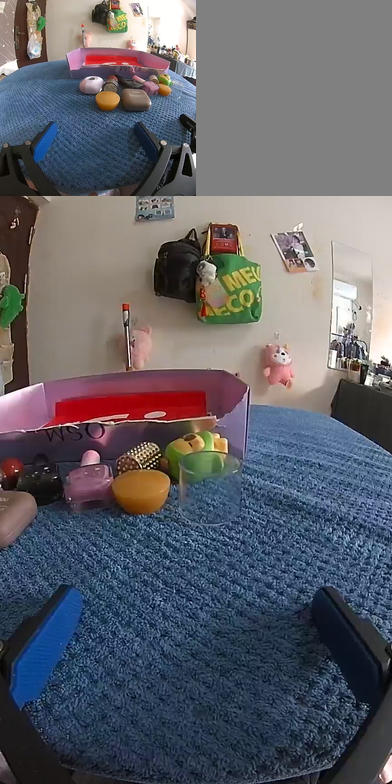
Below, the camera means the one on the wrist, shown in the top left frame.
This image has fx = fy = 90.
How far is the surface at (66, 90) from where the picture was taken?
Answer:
approximately 0.190 meters
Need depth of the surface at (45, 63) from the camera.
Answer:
approximately 0.441 meters
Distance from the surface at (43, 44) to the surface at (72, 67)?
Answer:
approximately 1.350 meters
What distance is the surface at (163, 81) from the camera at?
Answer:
approximately 0.205 meters
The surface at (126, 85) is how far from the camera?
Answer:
approximately 0.183 meters
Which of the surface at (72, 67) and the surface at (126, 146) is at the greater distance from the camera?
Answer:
the surface at (72, 67)
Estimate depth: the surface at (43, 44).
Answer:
approximately 1.092 meters
